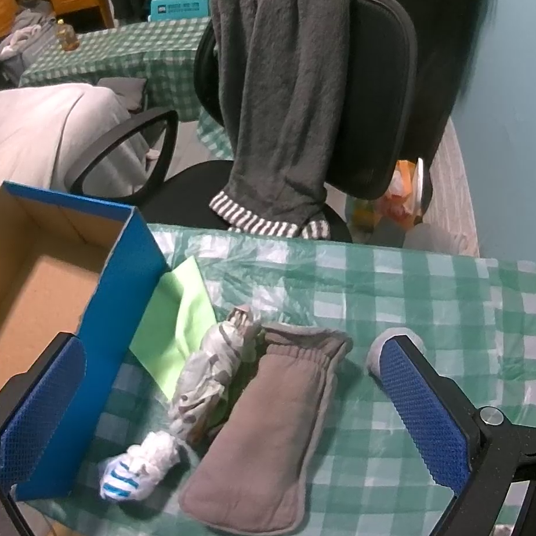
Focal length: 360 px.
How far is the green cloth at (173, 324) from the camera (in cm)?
40.0
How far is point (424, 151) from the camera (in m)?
1.05
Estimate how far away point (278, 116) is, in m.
0.63
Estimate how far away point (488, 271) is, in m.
0.36
